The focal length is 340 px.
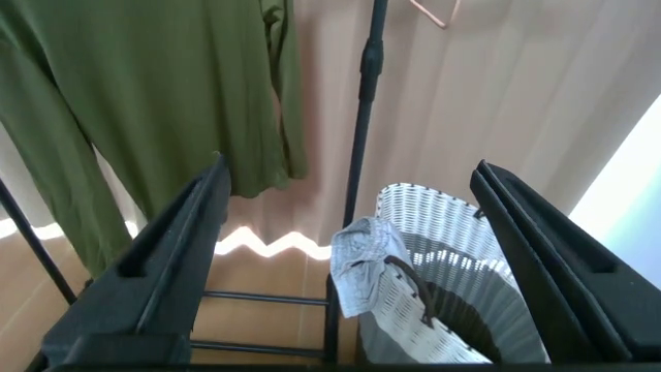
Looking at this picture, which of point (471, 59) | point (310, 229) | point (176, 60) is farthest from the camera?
point (310, 229)

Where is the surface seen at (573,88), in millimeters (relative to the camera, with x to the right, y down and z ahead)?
(607, -248, 830)

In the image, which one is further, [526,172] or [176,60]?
[526,172]

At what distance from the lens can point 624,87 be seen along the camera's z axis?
820mm

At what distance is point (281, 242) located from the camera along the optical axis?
1.15 meters

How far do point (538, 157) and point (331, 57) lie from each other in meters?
0.66

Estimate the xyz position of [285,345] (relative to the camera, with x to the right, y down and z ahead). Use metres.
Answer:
(-0.123, 0.432, 0.913)

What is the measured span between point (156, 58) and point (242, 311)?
0.74m

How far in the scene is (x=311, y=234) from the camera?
114.0cm

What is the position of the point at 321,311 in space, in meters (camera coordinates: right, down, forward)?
(-0.026, 0.367, 0.991)

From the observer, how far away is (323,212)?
108.0cm

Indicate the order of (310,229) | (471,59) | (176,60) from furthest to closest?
1. (310,229)
2. (471,59)
3. (176,60)

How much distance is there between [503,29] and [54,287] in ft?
4.53

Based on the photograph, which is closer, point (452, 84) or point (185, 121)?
point (185, 121)

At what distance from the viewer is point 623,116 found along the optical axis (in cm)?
86.8

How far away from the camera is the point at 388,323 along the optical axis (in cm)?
63.5

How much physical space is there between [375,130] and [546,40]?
440 millimetres

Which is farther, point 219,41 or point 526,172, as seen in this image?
point 526,172

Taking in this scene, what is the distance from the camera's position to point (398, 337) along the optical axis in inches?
24.64

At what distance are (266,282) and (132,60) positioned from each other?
76.3cm

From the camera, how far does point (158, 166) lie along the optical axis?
0.56m

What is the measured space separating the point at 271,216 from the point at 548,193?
2.869 ft

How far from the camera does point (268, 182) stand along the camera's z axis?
0.78m
